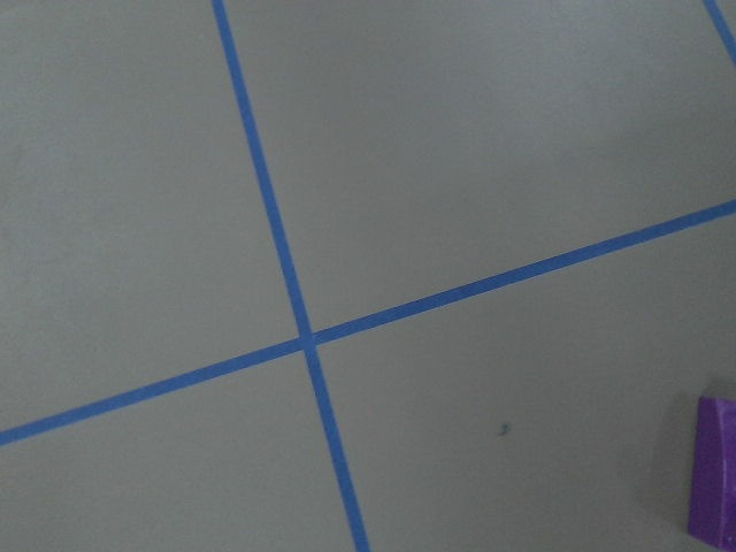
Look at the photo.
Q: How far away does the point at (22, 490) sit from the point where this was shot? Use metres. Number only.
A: 0.385
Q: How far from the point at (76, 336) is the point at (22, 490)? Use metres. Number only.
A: 0.115
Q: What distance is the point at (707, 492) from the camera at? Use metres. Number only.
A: 0.364
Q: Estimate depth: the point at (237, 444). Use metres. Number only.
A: 0.388
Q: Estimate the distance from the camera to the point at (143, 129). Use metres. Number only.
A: 0.441
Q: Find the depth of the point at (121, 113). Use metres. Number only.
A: 0.444
